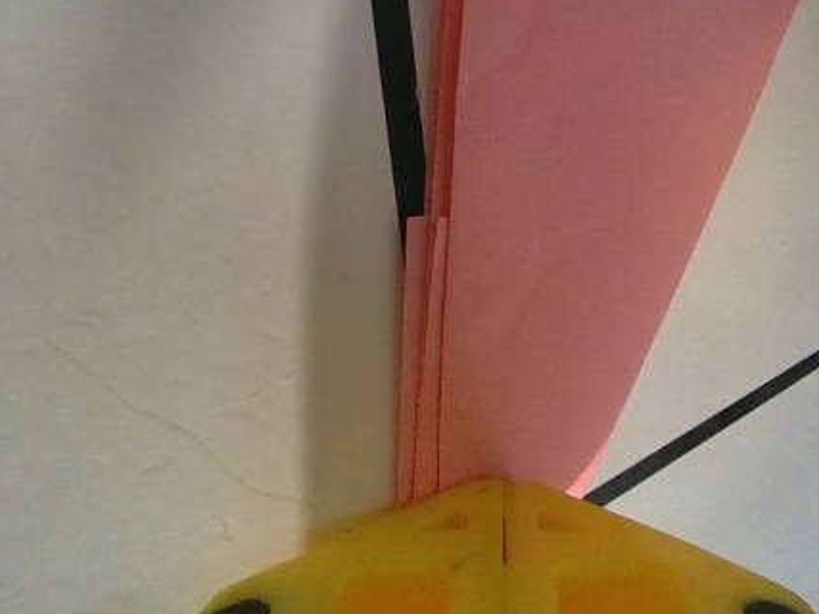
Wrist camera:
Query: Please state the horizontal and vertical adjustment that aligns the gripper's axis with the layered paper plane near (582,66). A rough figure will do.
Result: I'd say 1 cm to the right and 5 cm up.
